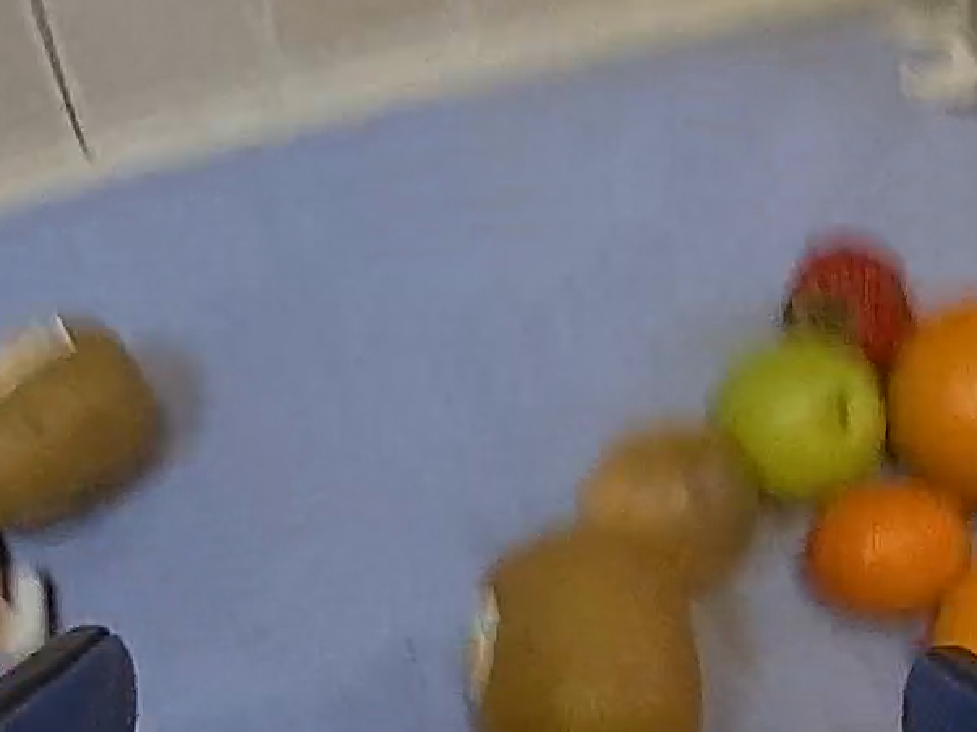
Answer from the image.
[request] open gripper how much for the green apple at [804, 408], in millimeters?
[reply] 42 mm
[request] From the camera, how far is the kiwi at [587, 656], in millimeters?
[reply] 250 mm
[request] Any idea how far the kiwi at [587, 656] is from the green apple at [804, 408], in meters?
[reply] 0.095 m
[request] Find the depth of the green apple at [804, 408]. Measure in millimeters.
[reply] 306 mm
